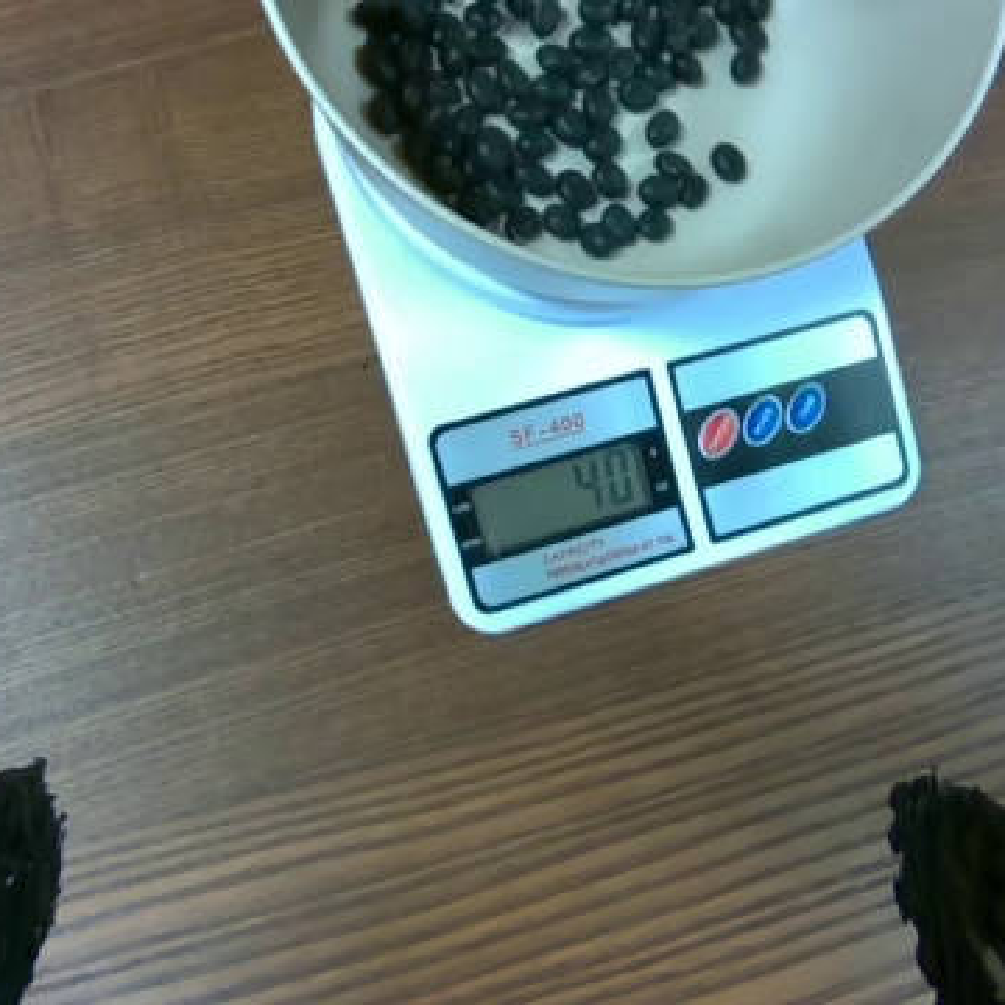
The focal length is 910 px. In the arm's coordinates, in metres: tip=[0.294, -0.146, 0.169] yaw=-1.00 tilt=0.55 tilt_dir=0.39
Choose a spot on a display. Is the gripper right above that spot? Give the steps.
Display: pixel (587, 489)
Going straight down, the gripper lands at: (432, 666)
Offset right in the picture ≈ 0.043 m
Offset up in the picture ≈ 0.053 m
Picture right, in the arm's axes = (cos(yaw), sin(yaw)) = (cos(-1.00), sin(-1.00)) = (0.540, -0.841)
Picture up, in the arm's axes = (-sin(yaw), cos(yaw)) = (0.841, 0.540)
Move = offset right × picture right + offset up × picture up = 0.043 × (0.540, -0.841) + 0.053 × (0.841, 0.540) = (0.068, -0.008) m
Goal = tip + move = (0.294, -0.146) + (0.068, -0.008) = (0.362, -0.154) m
Distance to move = √(0.068² + (-0.008)²) = 0.068 m
Lined up (within 0.02 m)? 0.068 ≥ 0.02, so no
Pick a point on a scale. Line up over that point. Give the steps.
Scale: pixel (643, 442)
Going straight down, the gripper lands at: (432, 666)
Offset right in the picture ≈ 0.061 m
Offset up in the picture ≈ 0.067 m
Picture right, in the arm's axes = (cos(yaw), sin(yaw)) = (cos(-1.00), sin(-1.00)) = (0.540, -0.841)
Picture up, in the arm's axes = (-sin(yaw), cos(yaw)) = (0.841, 0.540)
Move = offset right × picture right + offset up × picture up = 0.061 × (0.540, -0.841) + 0.067 × (0.841, 0.540) = (0.089, -0.015) m
Goal = tip + move = (0.294, -0.146) + (0.089, -0.015) = (0.383, -0.161) m
Distance to move = √(0.089² + (-0.015)²) = 0.090 m
Already lined up (within 0.02 m)? 0.090 ≥ 0.02, so no
